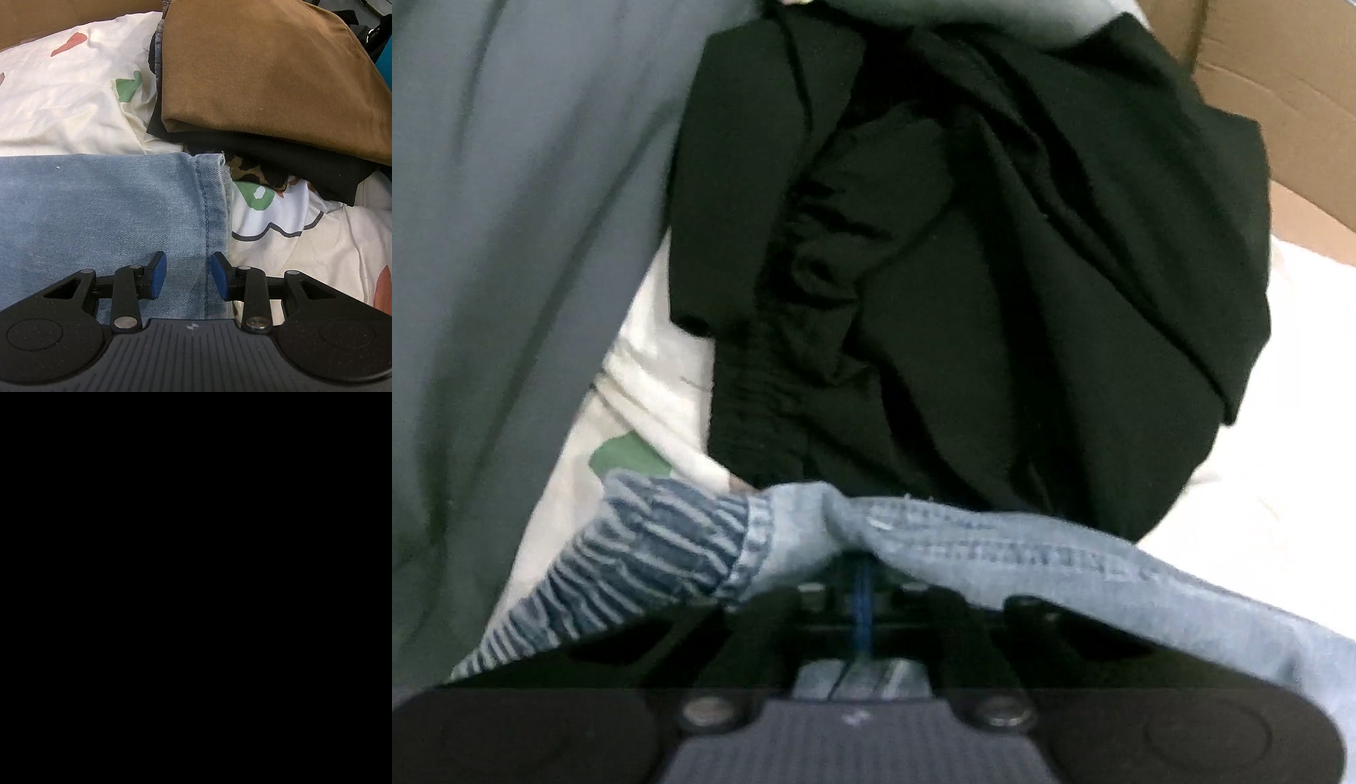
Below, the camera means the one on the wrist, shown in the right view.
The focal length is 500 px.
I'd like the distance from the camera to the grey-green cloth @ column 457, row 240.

4.7 in.

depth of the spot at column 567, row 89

4.8 in.

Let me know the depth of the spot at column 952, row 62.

6.8 in.

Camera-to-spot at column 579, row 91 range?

4.9 in.

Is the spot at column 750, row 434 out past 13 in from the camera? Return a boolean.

False

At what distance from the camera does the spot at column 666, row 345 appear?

7.1 in.

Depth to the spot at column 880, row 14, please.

6.7 in.

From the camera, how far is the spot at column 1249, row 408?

7.5 in.

